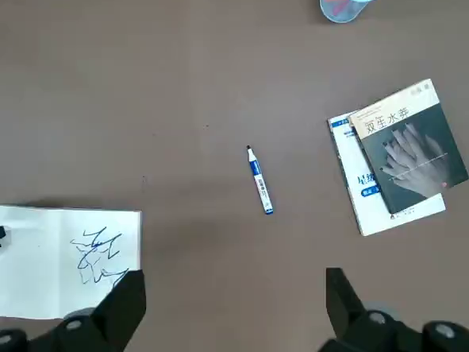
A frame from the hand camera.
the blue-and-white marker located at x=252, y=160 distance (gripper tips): 43 cm
